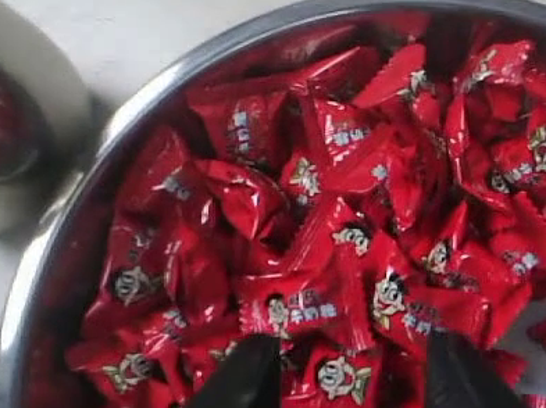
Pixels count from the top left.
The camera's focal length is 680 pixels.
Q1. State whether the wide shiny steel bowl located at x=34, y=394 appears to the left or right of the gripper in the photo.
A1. left

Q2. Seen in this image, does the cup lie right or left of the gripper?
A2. left

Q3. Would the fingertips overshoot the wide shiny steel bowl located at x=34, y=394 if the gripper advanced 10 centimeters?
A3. Yes.

